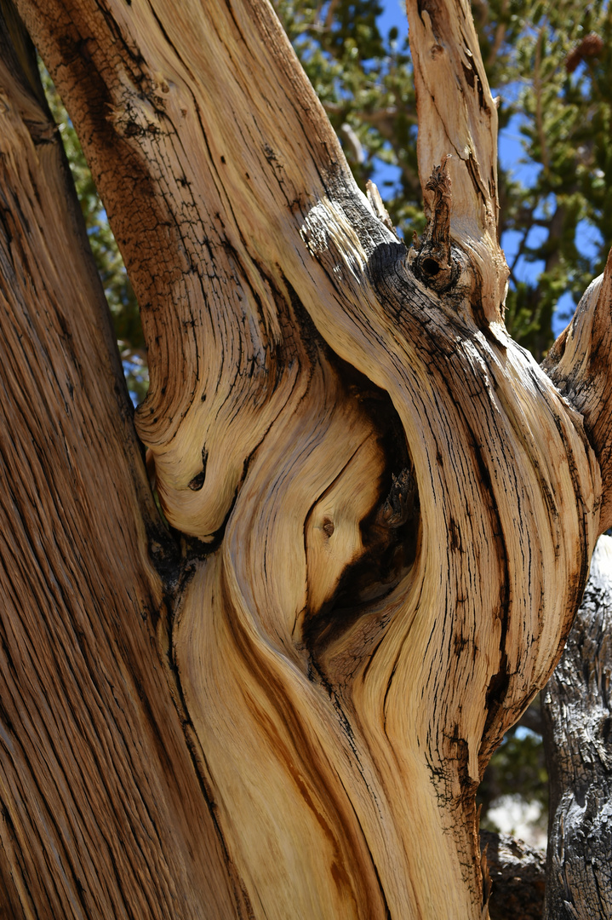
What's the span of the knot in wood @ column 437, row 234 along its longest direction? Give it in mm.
About 130 mm.
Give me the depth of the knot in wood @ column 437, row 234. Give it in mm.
Around 994 mm.
